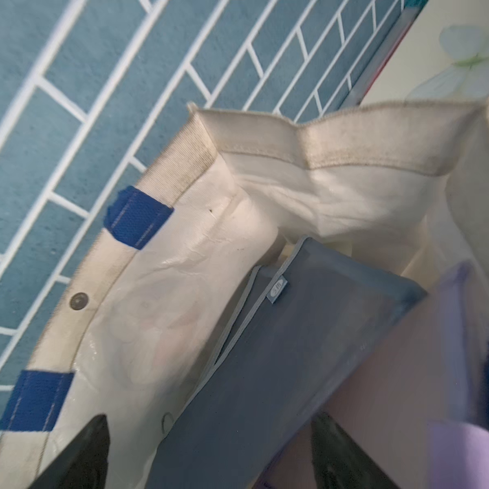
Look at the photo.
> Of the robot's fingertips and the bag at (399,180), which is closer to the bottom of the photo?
The robot's fingertips.
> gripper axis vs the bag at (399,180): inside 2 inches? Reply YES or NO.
NO.
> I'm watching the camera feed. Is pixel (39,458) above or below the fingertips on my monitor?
Below.
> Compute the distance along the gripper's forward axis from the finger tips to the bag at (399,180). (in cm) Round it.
7
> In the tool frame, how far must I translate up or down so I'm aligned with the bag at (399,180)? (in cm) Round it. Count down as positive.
-6
